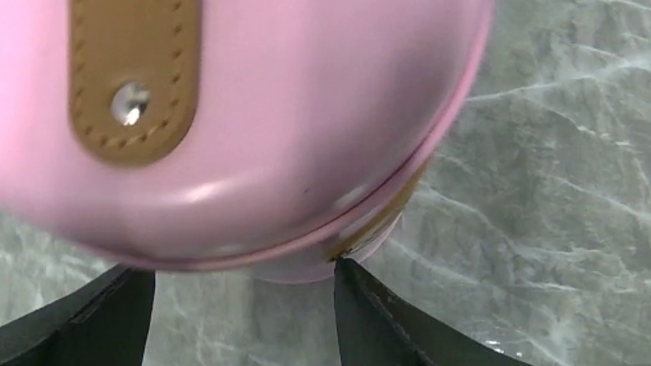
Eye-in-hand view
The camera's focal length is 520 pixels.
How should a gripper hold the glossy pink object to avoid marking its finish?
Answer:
Gently, with a light, even grip
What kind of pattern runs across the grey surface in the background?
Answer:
Pale, marble-like veins
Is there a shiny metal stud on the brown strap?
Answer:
Yes
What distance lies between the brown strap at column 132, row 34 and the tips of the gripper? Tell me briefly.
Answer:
89 millimetres away.
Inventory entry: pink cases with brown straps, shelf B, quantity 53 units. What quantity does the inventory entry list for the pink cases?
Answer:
53 units
